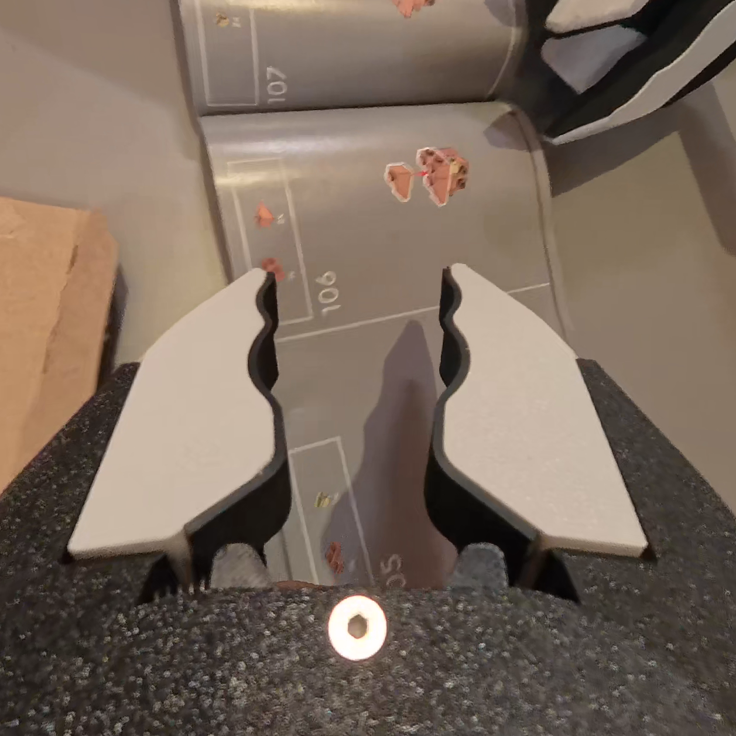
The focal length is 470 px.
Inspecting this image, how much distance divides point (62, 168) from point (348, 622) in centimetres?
16.7

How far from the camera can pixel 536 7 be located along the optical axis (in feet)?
0.736

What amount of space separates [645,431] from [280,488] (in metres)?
0.060

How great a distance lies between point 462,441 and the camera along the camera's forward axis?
0.254ft

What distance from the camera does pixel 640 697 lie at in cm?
5.0

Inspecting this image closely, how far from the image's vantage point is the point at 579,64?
0.186 meters

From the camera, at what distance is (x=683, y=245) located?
0.223m

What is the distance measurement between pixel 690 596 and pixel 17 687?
2.94 inches

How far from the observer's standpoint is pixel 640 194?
22.2cm

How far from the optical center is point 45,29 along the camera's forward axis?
0.507 ft

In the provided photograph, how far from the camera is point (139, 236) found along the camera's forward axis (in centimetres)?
15.4

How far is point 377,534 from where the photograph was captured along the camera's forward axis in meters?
0.161

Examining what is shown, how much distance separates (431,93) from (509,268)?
77 mm

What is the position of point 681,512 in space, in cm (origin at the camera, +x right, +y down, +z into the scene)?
(4.3, 1.9, 6.9)

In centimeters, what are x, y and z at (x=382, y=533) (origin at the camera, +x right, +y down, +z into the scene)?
(0.5, 5.2, 16.2)

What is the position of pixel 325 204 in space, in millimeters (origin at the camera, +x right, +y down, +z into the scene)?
(-14, -56, 154)

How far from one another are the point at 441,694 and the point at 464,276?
0.289 ft
